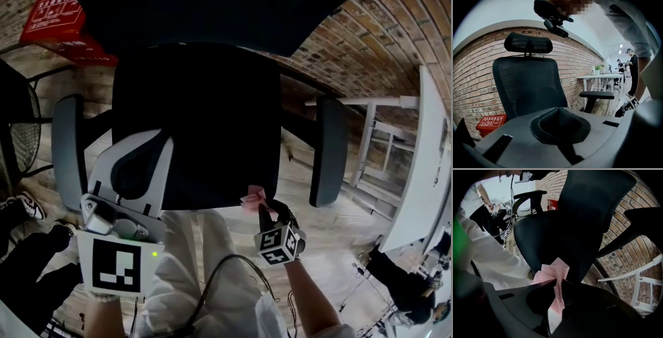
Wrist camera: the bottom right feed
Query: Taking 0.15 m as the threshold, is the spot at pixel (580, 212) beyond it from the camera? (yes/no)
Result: yes
